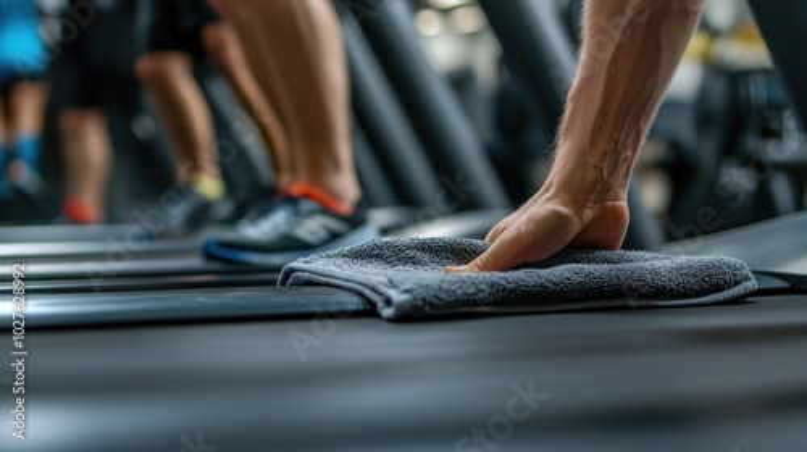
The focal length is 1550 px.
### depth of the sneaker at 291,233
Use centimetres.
Approximately 190.4 cm

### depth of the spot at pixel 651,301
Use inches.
Approximately 54.2 in

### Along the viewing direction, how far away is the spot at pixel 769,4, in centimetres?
Approximately 156.9 cm

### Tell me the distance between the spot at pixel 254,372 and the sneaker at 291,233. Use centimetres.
Approximately 72.3 cm

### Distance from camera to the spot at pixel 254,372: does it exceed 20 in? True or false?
True

